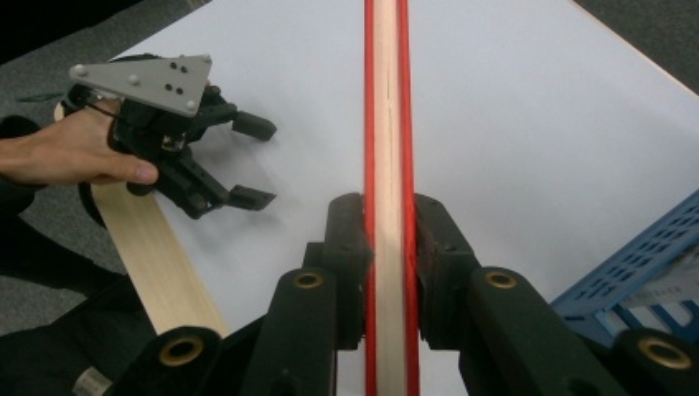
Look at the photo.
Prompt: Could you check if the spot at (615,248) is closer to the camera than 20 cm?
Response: No

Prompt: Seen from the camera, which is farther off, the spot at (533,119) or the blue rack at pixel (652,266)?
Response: The spot at (533,119)

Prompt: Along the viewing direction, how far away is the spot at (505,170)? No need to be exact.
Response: Around 35 cm

